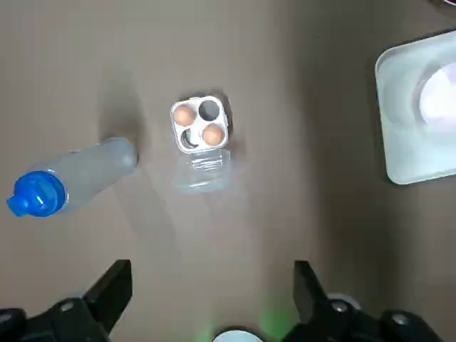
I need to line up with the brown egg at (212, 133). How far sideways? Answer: 3.0 cm left.
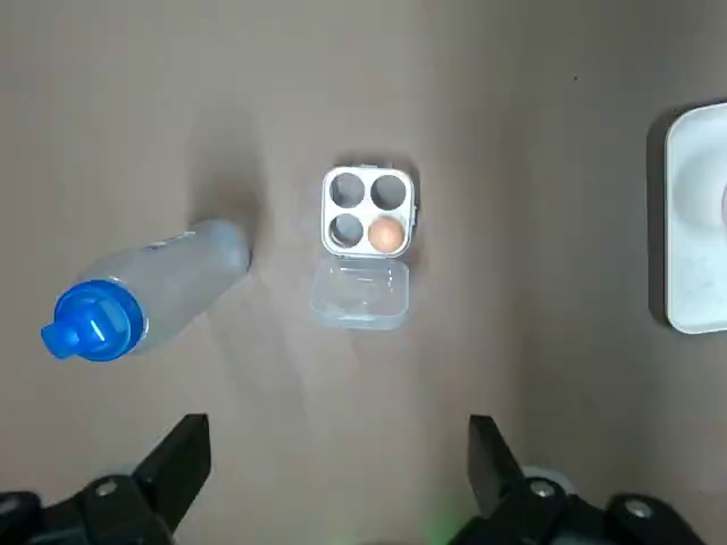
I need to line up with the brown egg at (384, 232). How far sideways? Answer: 2.4 cm right.
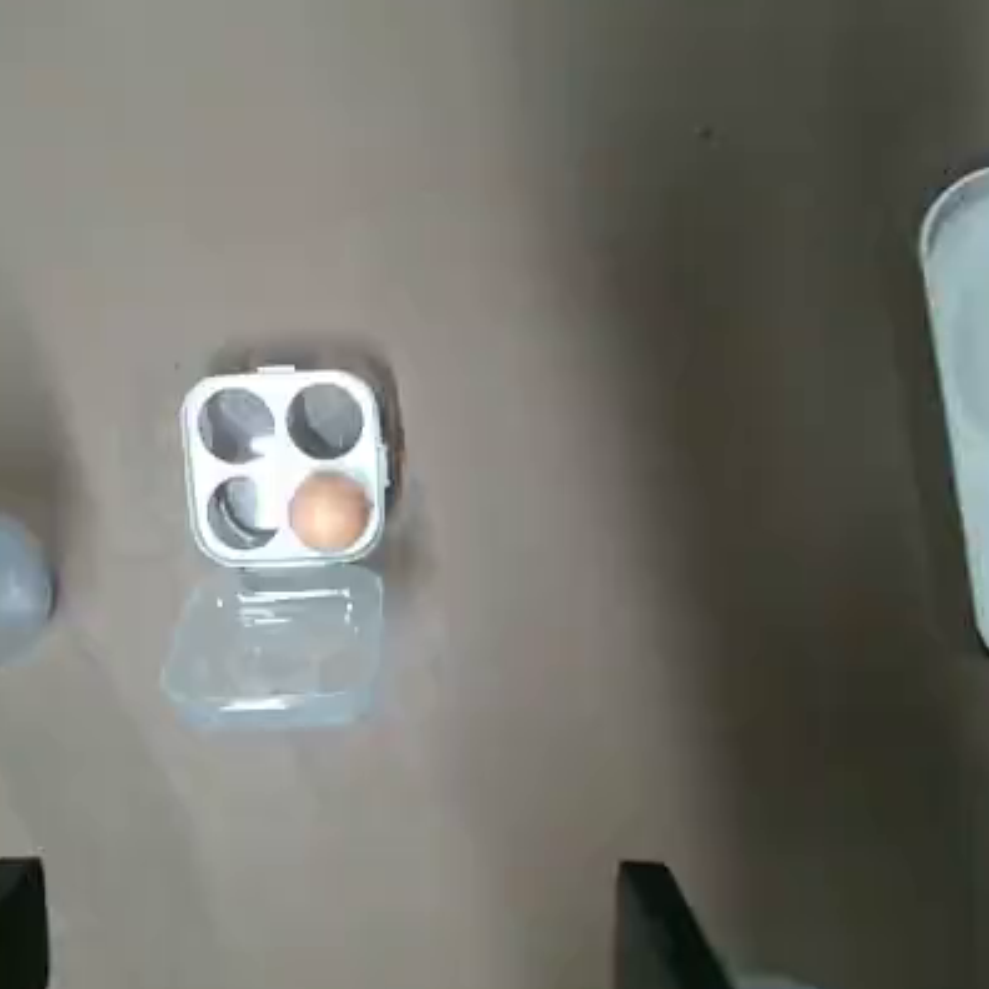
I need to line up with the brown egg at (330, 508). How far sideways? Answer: 2.8 cm left.
